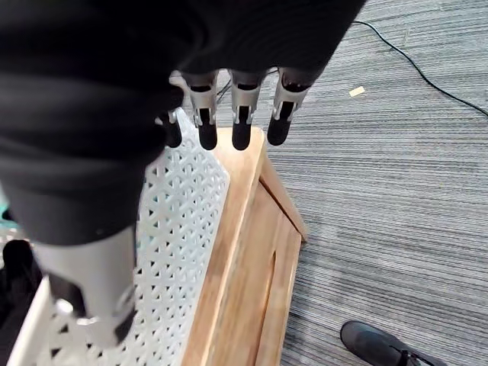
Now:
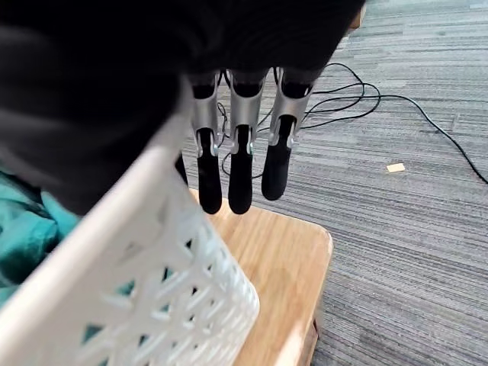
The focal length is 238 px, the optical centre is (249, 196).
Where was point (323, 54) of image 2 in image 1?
on the gripper
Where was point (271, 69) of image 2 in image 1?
on the gripper
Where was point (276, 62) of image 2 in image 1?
on the gripper
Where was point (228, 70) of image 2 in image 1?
on the gripper
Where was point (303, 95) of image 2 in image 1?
on the gripper
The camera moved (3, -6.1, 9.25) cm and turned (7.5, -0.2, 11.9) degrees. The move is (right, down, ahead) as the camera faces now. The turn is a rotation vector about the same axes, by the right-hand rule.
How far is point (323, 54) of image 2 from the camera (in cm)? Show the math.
In image 1: it moves with the camera, so can't triangulate
Depth by eye ≈ 4.7 cm
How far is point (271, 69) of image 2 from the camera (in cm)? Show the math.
In image 1: it moves with the camera, so can't triangulate
Depth by eye ≈ 6.3 cm
